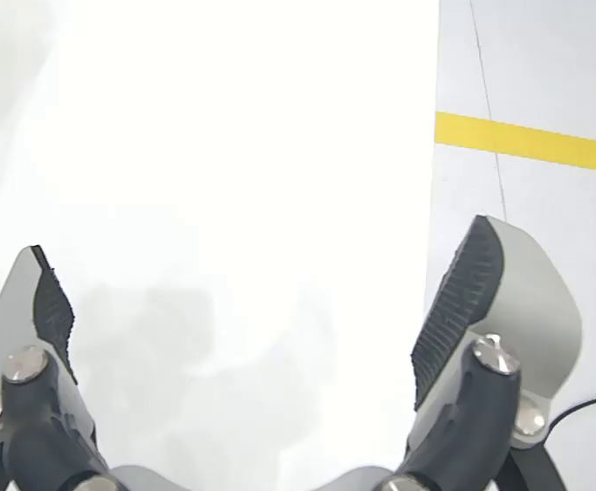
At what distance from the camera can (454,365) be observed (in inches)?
3.27

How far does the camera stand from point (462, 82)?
3.477 feet

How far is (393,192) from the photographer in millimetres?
264

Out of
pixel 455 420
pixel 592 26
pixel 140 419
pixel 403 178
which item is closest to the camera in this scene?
pixel 455 420

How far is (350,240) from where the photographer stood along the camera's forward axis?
250mm

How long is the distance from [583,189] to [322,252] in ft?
3.376

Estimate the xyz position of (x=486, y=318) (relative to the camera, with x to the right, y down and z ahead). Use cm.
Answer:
(3.5, 1.5, 8.3)

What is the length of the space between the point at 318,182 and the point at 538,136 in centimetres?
100.7

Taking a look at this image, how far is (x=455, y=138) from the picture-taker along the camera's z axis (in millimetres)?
992

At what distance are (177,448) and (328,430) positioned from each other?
7.2 cm

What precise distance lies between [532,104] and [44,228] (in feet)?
3.902

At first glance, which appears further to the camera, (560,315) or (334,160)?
(334,160)

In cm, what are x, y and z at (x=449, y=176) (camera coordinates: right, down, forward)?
(33.7, -14.2, 95.5)

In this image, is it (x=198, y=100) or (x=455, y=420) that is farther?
(x=198, y=100)

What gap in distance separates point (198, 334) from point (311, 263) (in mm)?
72

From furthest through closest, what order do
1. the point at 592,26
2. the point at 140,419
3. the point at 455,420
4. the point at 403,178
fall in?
1. the point at 592,26
2. the point at 403,178
3. the point at 140,419
4. the point at 455,420

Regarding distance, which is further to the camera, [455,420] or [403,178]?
[403,178]

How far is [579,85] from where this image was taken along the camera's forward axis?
3.746ft

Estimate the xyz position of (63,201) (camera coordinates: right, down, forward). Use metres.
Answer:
(-0.133, -0.021, 0.227)

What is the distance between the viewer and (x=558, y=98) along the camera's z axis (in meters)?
1.106

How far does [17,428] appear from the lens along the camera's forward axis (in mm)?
67

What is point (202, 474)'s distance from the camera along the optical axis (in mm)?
200

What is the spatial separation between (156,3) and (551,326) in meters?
0.310
